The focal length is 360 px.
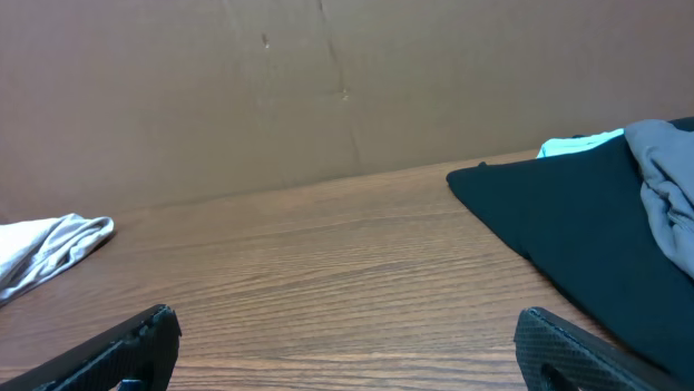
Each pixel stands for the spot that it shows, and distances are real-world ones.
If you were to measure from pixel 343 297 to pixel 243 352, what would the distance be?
0.11 metres

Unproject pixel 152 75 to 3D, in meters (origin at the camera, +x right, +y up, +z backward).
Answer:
(-0.332, 0.205, -0.610)

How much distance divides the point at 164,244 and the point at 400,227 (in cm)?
38.3

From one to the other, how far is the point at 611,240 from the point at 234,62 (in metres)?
0.56

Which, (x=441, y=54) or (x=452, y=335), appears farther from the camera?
(x=441, y=54)

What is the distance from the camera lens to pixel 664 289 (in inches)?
10.61

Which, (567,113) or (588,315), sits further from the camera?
(567,113)

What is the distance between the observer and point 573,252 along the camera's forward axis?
1.100 ft

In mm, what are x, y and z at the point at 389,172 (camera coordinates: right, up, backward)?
(74, 41, -630)

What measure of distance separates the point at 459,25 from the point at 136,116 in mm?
571

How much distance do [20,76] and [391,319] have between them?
76.6cm

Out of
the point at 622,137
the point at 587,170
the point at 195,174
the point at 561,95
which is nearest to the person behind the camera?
the point at 587,170

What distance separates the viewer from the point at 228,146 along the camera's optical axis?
0.66m

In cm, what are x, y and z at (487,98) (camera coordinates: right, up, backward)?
(22.3, 15.4, -57.2)

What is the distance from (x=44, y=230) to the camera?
1.953ft

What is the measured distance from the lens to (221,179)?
69.5 centimetres

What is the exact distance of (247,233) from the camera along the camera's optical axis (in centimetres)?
55.1

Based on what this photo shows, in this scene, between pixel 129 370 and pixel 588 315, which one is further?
pixel 588 315

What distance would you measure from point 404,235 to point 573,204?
191 millimetres

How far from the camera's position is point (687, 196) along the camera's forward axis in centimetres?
31.5

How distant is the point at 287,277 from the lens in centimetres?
42.7

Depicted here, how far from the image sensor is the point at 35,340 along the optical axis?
0.43m

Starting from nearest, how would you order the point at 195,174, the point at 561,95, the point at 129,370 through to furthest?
the point at 129,370, the point at 561,95, the point at 195,174
